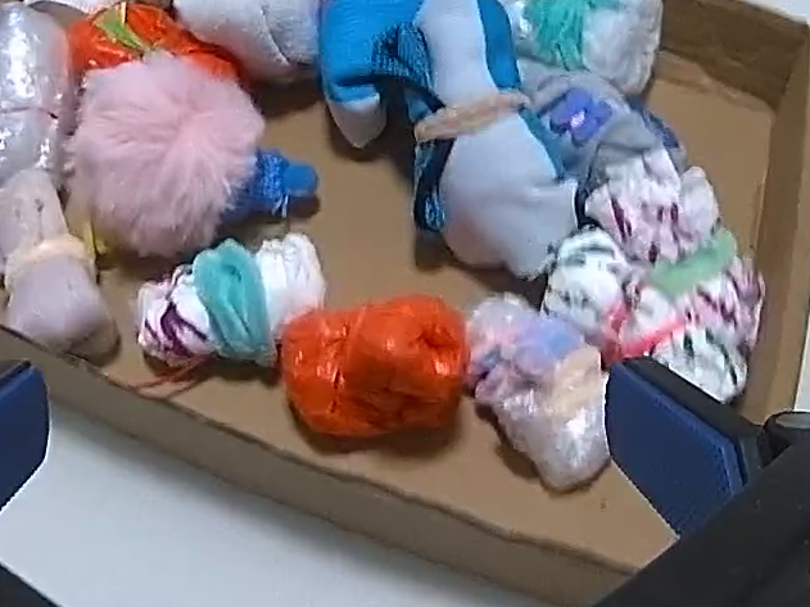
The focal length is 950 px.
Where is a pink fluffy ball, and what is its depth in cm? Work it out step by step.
Pixel: (166, 135)
Endpoints: (132, 252), (186, 60)
Apparent size = √((186 − 132)² + (252 − 60)²) = 199 px
True size ≈ 5.4 cm
Distance from the camera = focal length × true size / apparent size = 950 × 5.4 / 199 = 25.8 cm
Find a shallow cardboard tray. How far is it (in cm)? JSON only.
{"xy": [743, 71], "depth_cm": 30.2}
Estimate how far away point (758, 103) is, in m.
0.303
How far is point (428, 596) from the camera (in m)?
0.201
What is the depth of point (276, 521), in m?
0.214
